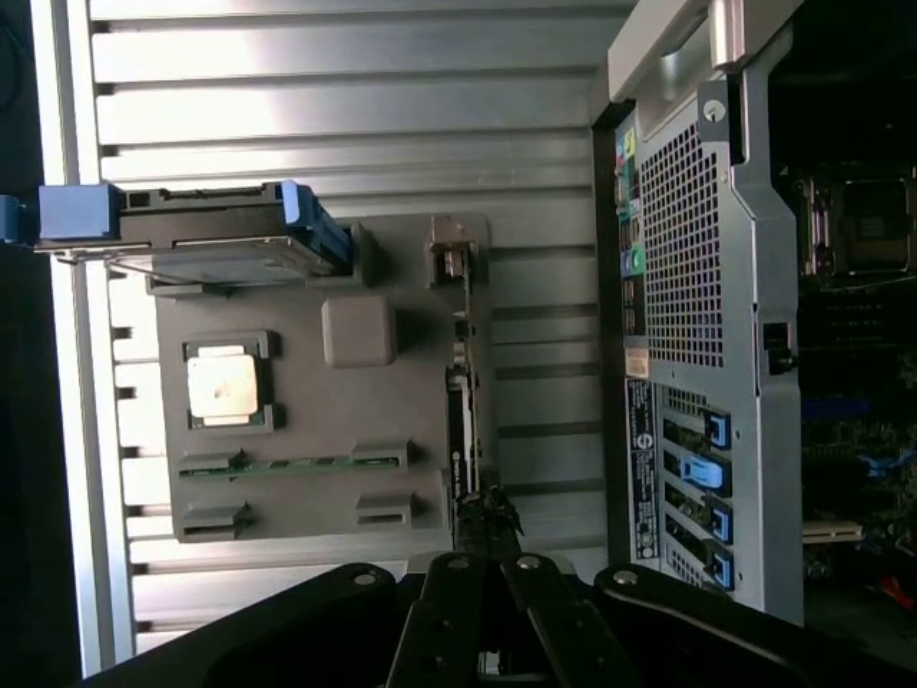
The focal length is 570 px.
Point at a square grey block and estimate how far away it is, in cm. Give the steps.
Pixel: (358, 323)
Edges: (322, 333), (394, 329)
Apparent span = √((394 − 322)² + (333 − 329)²) = 72 px
Physical span ≈ 2.9 cm
Depth = focal length × physical span ÷ apparent span = 570 × 2.9 ÷ 72 = 23.0 cm
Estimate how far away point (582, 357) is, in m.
0.38
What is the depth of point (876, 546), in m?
0.36
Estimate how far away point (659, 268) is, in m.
0.30
